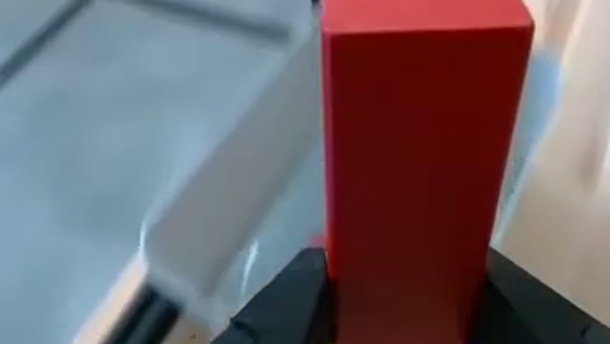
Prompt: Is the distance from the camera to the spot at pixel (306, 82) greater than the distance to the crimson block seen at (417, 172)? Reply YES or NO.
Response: YES

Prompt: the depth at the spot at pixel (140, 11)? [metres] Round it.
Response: Roughly 1.79 metres

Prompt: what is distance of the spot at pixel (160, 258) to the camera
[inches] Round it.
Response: Roughly 11 inches

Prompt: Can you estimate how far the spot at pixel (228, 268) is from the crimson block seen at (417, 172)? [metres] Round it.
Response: Roughly 0.26 metres

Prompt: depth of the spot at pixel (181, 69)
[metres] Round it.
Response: Roughly 1.61 metres

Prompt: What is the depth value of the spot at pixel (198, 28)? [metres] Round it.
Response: Roughly 1.71 metres

